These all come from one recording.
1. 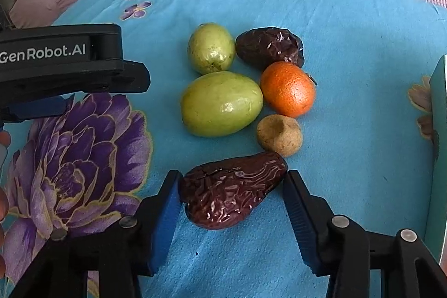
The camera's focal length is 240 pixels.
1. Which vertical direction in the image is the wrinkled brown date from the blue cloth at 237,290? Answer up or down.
up
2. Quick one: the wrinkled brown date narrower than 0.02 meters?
No.
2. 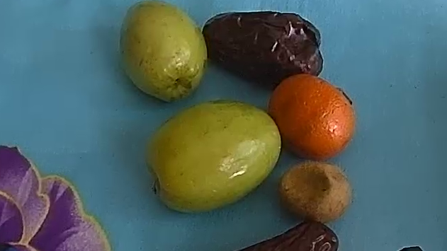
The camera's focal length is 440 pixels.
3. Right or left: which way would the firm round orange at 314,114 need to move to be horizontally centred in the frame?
left
